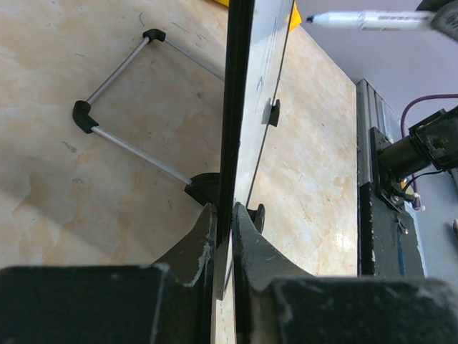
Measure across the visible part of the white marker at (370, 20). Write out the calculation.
Real size ≈ 7.4 cm
Edge pixels: (306, 19), (431, 21)
Size in the image = √((431 − 306)² + (21 − 19)²) = 125 px
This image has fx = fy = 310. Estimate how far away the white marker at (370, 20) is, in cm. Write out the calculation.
Distance = focal length × real size ÷ size in the image = 310 × 7.4 ÷ 125 = 18.4 cm
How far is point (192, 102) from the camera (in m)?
0.315
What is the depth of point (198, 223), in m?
0.117
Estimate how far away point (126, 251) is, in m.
0.201
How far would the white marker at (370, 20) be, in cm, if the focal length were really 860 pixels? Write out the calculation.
Distance = focal length × real size ÷ size in the image = 860 × 7.4 ÷ 125 = 50.9 cm
